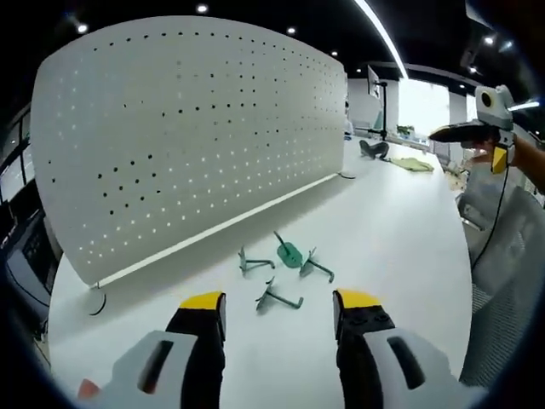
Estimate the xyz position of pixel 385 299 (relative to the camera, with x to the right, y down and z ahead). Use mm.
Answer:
(128, 107, 164)

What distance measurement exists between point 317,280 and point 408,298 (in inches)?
4.87

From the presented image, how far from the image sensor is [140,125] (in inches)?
6.32

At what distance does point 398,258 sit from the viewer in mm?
219

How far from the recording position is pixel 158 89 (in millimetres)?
156

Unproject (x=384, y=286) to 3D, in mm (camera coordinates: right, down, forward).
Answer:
(135, 97, 181)

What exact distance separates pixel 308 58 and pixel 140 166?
403 millimetres

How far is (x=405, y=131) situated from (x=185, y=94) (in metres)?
4.233

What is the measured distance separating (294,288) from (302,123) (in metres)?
0.329

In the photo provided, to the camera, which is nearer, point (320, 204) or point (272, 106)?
point (272, 106)

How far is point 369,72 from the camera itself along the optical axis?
4.420 feet

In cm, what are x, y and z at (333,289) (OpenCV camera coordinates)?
(6.7, 9.5, 19.1)

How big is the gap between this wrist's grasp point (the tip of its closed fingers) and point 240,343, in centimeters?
8.6

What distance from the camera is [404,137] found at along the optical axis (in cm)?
266.9

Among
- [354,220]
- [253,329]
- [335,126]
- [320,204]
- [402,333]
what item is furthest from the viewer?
[335,126]

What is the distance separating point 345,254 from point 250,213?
19.2 cm

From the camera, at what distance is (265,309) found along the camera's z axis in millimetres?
172

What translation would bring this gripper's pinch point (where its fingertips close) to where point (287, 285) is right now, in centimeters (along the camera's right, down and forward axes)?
(1.5, 4.1, 7.7)

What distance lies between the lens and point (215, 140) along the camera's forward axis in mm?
246

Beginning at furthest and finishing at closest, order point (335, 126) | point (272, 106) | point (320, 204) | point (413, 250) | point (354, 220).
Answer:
point (335, 126) > point (320, 204) > point (354, 220) > point (272, 106) > point (413, 250)

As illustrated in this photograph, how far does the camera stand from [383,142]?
0.795m

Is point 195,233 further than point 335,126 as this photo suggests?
No

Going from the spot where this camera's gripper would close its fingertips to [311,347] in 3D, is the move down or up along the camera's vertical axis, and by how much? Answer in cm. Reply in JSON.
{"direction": "down", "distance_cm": 7.9}

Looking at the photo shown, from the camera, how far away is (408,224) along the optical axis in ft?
0.957

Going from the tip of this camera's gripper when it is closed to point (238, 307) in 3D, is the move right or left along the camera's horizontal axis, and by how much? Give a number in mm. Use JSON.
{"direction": "left", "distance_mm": 39}

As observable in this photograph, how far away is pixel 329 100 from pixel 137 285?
22.47 inches

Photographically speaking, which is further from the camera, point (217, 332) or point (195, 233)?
point (195, 233)
